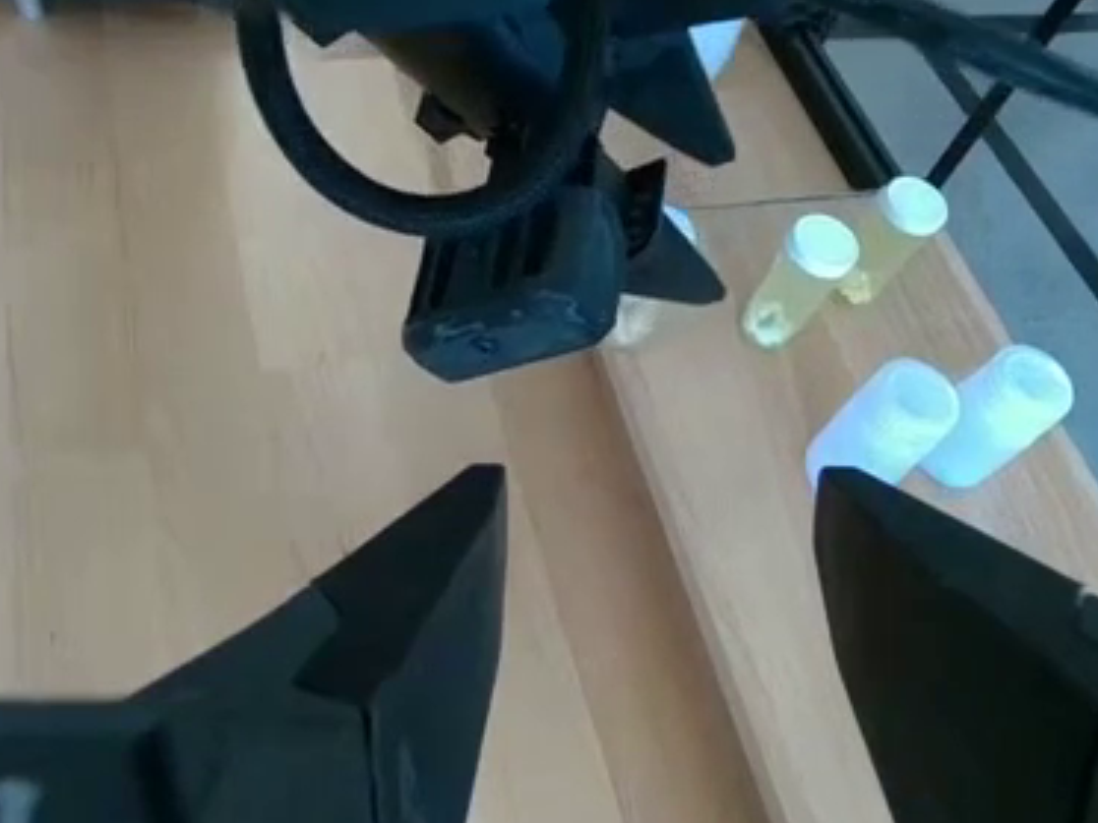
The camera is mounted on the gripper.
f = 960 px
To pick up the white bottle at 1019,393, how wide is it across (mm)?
34 mm
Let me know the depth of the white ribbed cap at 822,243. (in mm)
366 mm
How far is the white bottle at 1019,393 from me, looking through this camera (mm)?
348 mm
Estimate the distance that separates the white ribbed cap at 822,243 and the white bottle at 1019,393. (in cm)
9.0 cm
